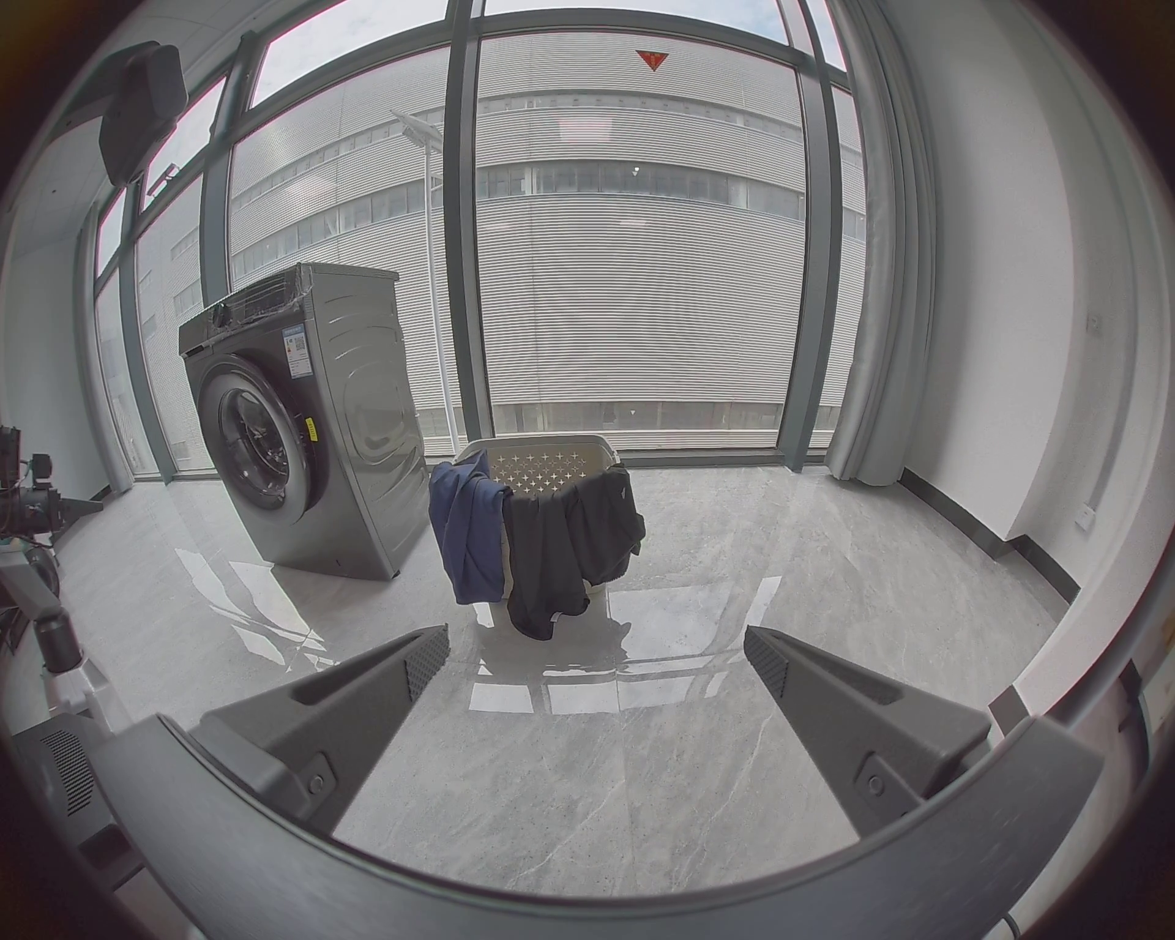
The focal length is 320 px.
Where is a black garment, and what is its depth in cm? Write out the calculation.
Location: (573, 537)
Endpoints: (511, 572), (644, 535)
Size in pixels = sqrt((644 - 511)^2 + (572 - 535)^2) = 138 px
Physical size: about 28.8 cm
Distance = focal length * physical size / size in pixels = 320 * 28.8 / 138 = 66.8 cm
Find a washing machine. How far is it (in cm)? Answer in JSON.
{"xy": [299, 491], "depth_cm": 59.2}
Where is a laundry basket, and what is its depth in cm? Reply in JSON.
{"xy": [536, 465], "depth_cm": 86.6}
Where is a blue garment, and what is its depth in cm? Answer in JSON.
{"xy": [462, 494], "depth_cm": 57.9}
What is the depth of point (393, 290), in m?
0.773
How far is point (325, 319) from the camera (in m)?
0.527
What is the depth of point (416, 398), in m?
1.328
